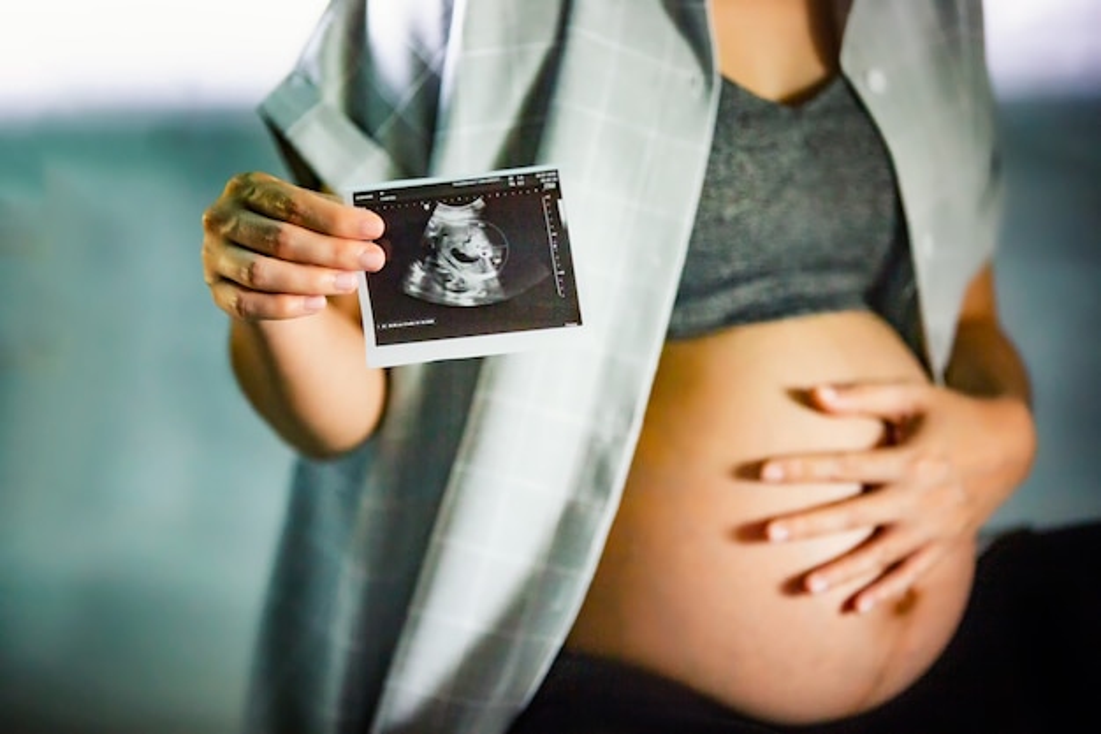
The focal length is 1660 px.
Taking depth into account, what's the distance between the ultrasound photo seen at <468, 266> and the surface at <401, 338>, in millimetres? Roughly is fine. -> 47 millimetres
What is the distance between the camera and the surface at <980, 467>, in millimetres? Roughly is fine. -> 839 millimetres
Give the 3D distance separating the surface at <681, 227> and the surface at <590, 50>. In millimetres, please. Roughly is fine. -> 96 millimetres
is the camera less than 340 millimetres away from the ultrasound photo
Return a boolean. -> false
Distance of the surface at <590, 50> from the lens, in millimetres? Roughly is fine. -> 803 millimetres
